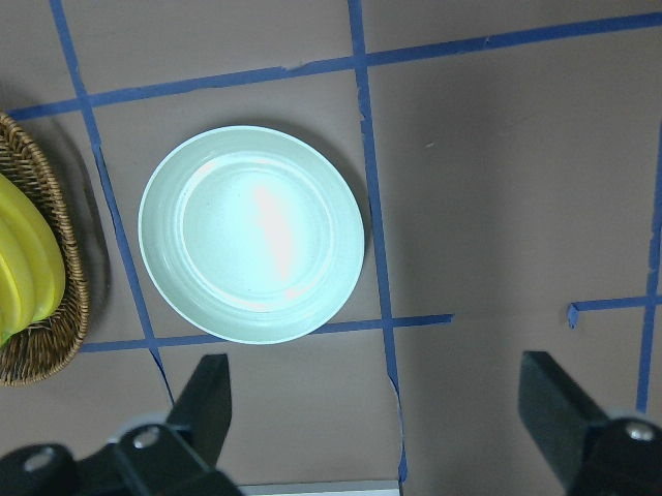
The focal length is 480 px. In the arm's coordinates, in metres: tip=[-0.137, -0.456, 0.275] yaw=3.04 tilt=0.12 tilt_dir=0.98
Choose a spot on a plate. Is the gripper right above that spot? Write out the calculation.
Plate: at (251, 236)
Where the gripper would land: (376, 194)
Offset right in the image ≈ -0.112 m
Offset up in the image ≈ -0.037 m
Image right, in the arm's axes = (cos(yaw), sin(yaw)) = (cos(3.04), sin(3.04)) = (-0.995, 0.101)
Image up, in the arm's axes = (-sin(yaw), cos(yaw)) = (-0.101, -0.995)
Move = offset right × image right + offset up × image up = -0.112 × (-0.995, 0.101) + (-0.037) × (-0.101, -0.995) = (0.115, 0.026) m
New position = tip + move = (-0.137, -0.456) + (0.115, 0.026) = (-0.022, -0.430) m
Distance to move = √(0.115² + 0.026²) = 0.118 m
Lined up (within 0.02 m)? 0.118 ≥ 0.02, so no
